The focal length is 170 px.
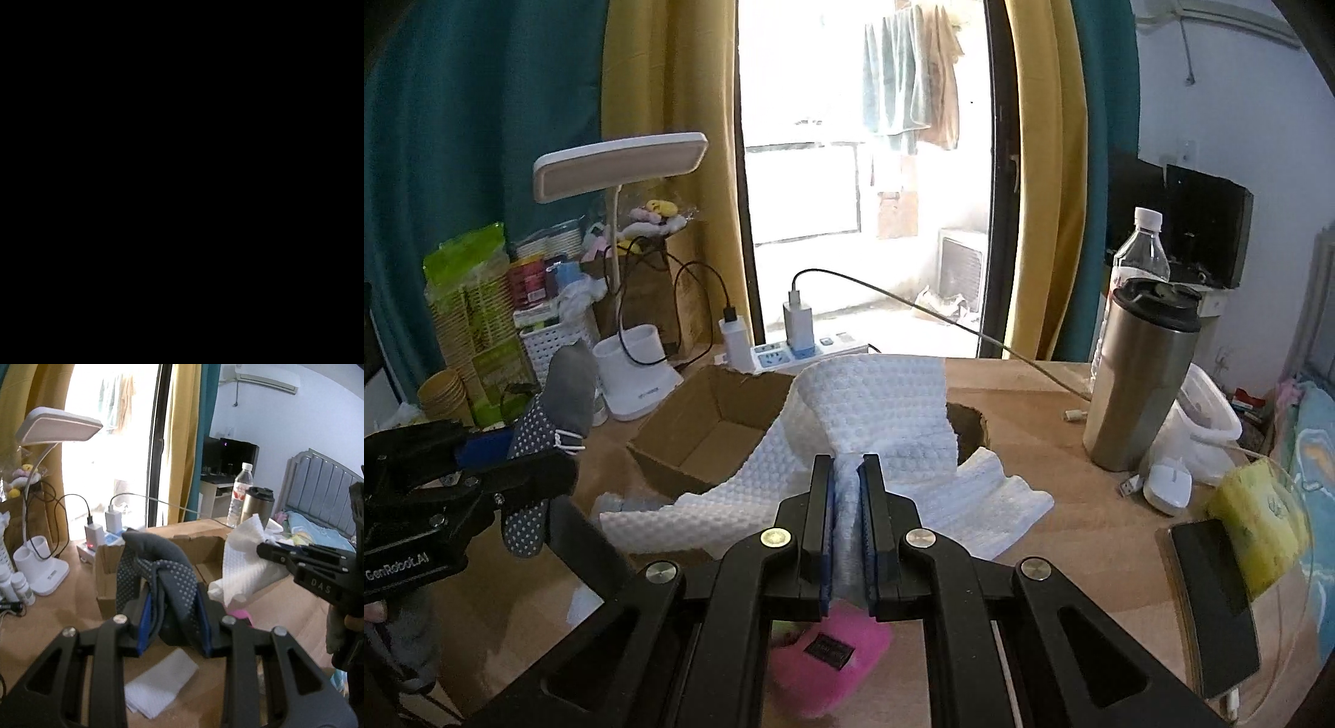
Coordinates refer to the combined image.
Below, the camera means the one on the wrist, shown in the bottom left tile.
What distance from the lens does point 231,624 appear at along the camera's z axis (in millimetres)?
73

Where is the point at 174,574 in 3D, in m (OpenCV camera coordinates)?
(-0.005, 0.018, 0.107)

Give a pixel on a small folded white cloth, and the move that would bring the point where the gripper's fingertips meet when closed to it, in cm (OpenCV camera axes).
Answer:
(160,683), offset (-1.6, 13.2, 2.7)

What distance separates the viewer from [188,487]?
1.083 m

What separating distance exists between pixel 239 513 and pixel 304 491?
1.819 meters

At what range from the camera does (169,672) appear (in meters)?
0.171

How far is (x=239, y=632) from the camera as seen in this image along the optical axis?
0.220 ft

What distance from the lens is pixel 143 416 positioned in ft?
3.880

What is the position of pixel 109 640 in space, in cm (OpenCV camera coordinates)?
(-3.0, 4.0, 5.9)

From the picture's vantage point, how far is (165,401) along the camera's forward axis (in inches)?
34.52

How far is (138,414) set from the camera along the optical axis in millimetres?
1186

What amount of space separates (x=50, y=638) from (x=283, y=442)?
7.851 ft

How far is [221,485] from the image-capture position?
1.267 meters

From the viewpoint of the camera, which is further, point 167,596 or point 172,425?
point 172,425

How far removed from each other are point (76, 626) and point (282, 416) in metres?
2.457

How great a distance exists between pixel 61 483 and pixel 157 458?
0.890 m

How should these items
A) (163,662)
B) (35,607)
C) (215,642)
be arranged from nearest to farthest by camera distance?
(215,642) < (163,662) < (35,607)

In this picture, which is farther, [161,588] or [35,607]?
[35,607]
